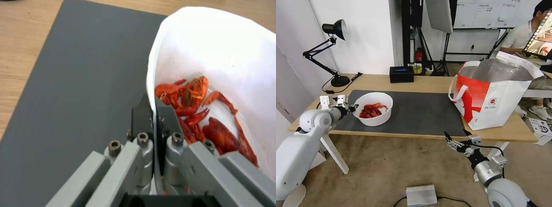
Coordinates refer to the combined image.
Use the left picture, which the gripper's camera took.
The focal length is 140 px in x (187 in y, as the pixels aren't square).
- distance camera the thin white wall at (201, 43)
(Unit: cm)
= 21.3
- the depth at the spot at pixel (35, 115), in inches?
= 7.4
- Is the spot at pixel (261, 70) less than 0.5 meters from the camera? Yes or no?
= Yes
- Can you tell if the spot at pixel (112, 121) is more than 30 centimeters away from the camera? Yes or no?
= No
